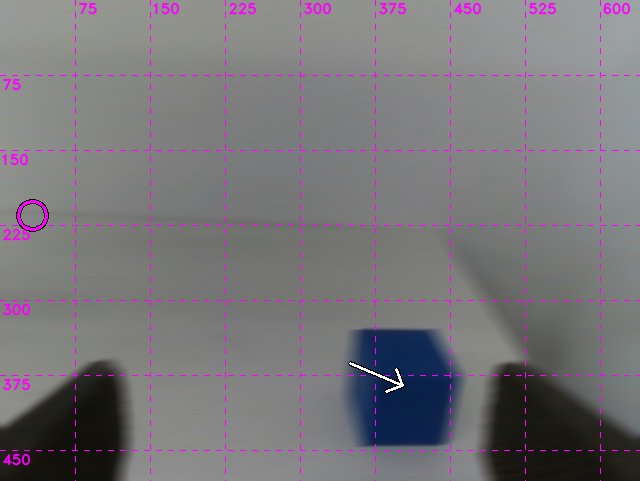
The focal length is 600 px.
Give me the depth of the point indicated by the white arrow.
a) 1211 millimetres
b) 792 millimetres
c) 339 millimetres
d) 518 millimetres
c
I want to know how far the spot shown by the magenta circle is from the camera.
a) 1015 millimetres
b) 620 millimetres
b
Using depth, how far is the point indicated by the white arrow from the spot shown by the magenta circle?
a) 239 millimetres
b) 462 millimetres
b
